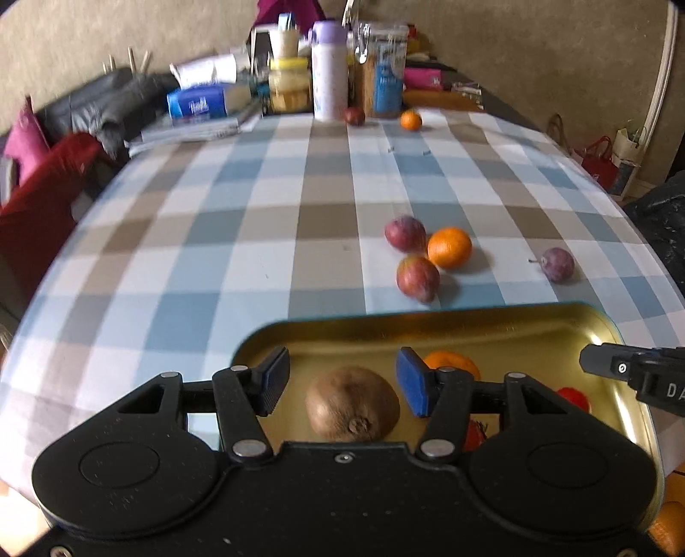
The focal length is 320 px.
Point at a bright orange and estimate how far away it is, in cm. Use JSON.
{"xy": [450, 246], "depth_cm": 26.5}
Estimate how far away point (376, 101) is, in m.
0.515
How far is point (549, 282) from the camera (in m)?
0.276
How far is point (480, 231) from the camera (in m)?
0.326
